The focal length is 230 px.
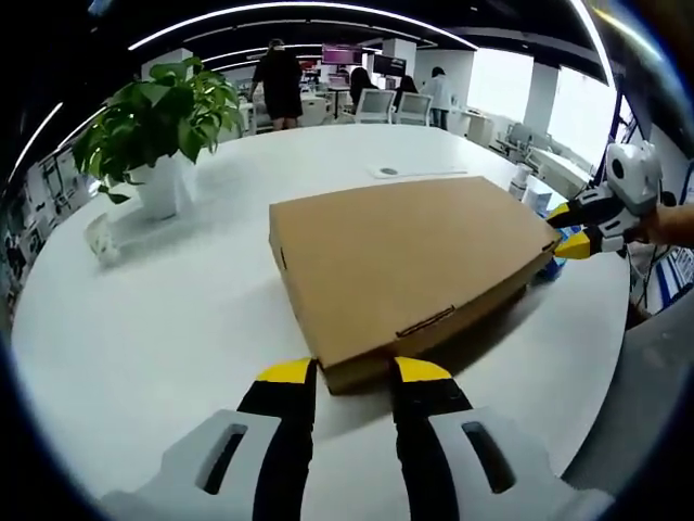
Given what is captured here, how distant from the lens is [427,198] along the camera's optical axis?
0.699 ft

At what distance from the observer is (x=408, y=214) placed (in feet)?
0.622

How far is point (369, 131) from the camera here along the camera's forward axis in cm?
81.0

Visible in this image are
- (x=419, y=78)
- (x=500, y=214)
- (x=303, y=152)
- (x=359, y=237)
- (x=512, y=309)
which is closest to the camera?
(x=359, y=237)

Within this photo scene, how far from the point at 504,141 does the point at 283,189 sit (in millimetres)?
4992

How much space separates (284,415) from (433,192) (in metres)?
0.226

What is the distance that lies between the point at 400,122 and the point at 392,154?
8.405ft

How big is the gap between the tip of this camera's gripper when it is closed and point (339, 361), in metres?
0.024

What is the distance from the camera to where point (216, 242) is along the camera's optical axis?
29.5 centimetres

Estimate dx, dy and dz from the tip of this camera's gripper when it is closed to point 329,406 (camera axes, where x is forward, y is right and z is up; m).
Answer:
(0.034, -0.019, -0.069)

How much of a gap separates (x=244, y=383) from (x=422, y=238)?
0.193 metres

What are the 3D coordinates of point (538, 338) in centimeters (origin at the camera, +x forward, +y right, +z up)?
(19.9, 22.1, -9.5)

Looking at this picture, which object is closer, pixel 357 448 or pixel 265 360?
pixel 357 448

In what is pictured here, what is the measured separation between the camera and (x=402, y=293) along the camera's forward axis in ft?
0.428

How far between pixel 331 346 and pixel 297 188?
37.3 cm

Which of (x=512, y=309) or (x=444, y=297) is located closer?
(x=444, y=297)

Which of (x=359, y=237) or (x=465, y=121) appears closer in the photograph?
(x=359, y=237)

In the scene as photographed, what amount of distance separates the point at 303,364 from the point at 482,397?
172 mm

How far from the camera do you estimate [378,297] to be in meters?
0.127

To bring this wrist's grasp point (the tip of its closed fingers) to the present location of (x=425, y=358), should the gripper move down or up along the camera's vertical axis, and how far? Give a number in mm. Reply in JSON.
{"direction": "down", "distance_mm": 41}

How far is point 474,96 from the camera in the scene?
3.981 m

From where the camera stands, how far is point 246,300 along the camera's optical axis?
0.749ft

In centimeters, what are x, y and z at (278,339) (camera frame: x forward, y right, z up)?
(19.9, -7.3, -7.6)

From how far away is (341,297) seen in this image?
0.127 meters

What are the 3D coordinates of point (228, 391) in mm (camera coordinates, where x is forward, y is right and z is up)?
(155, -112, -116)

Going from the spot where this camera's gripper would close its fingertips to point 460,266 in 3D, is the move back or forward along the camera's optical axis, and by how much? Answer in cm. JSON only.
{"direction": "forward", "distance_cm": 2.3}

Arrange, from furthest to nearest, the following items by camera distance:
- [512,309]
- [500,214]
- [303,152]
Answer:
1. [303,152]
2. [512,309]
3. [500,214]
